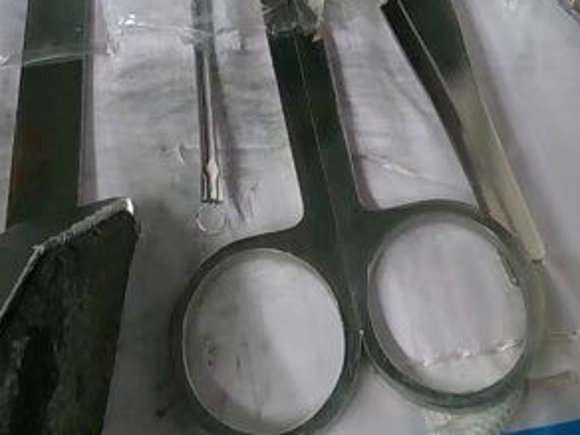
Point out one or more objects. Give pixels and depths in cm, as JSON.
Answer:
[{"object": "instruments", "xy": [348, 181], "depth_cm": 10.9}]

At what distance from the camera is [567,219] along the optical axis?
105 millimetres

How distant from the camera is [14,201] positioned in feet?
0.360

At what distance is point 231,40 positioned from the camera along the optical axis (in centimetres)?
12.2

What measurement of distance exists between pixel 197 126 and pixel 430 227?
3.7cm

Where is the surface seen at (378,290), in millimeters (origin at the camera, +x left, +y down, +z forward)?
(-11, 9, 101)

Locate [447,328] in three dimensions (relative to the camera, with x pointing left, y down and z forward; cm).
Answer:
(-2.0, 1.4, 9.9)

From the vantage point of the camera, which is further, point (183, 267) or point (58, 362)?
point (183, 267)

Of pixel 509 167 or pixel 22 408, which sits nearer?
pixel 22 408

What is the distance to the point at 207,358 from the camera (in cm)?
9.9

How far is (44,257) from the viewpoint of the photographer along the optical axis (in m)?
0.073

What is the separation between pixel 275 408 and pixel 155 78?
0.053 m

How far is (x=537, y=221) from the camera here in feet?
0.342

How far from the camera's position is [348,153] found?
111mm

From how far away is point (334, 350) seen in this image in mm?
98

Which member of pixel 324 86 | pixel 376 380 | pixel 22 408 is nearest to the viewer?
pixel 22 408
